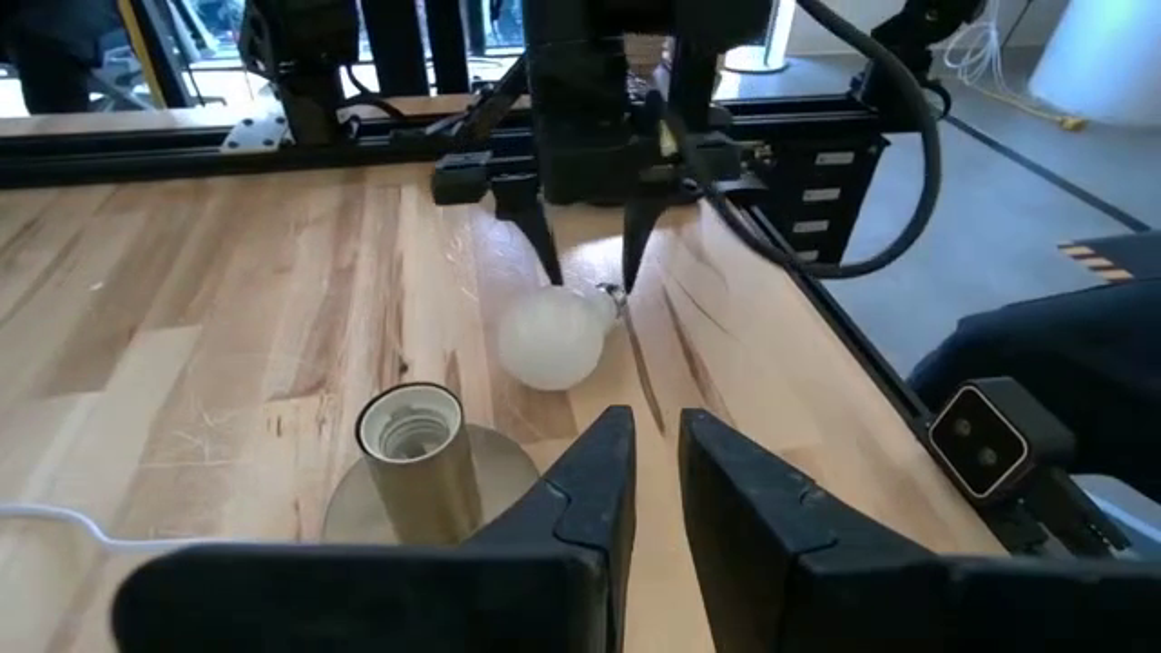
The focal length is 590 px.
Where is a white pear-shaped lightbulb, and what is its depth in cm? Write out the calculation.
Position in the image: (570, 347)
Endpoints: (497, 339), (603, 339)
Size in pixels = 603 - 497 = 106 px
Real size ~ 6.1 cm
Distance = focal length * real size / size in pixels = 590 * 6.1 / 106 = 34.0 cm
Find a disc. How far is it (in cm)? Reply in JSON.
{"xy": [356, 525], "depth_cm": 26.1}
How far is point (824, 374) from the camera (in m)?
0.34
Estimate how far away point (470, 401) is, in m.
0.33
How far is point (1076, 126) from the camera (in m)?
2.58
